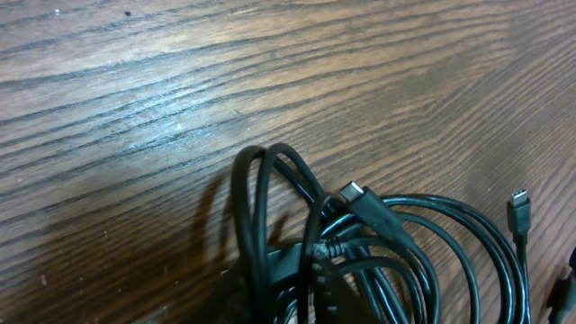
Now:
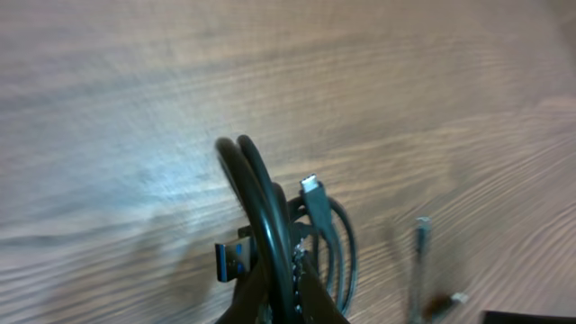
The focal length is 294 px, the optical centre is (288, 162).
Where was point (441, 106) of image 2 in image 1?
out of view
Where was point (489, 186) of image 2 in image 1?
[559, 57]
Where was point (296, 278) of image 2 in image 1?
on the gripper
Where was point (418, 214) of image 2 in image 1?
[462, 102]
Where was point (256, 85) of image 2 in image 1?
out of view
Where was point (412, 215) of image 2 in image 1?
[453, 104]
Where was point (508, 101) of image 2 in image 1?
out of view
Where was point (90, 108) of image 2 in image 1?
out of view
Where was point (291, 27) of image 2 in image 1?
out of view
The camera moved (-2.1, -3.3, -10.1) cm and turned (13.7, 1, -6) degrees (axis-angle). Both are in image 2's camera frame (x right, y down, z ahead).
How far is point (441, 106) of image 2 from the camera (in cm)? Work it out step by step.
Match in image 1: out of view, so can't triangulate
Depth ≈ 35.6 cm
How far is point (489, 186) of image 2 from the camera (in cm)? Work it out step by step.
Match in image 1: (559, 57)
Lens distortion: small
With the camera's turn undone = (559, 57) rotated by (-13.7, -1, 6) degrees = (544, 159)
Shift in x = 544 − 489 = 55 px
Pixels from centre = 544 − 288 = 256 px
Depth = (focal length × move right − pixels from centre × move ahead) / shift = (294 × (-2.1) − 256 × (-10.1)) / 55 = (-617.4 − (-2585.6)) / 55 = 1968.2 / 55 = 35.8 cm
